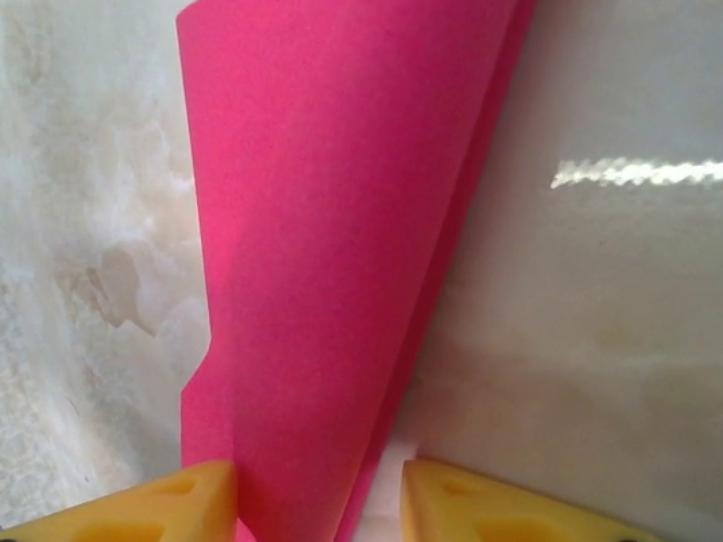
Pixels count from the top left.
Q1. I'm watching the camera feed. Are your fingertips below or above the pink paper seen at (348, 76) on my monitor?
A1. Below.

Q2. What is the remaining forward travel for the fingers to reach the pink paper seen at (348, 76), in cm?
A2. Approximately 1.1 cm.

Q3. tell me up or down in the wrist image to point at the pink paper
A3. Up.

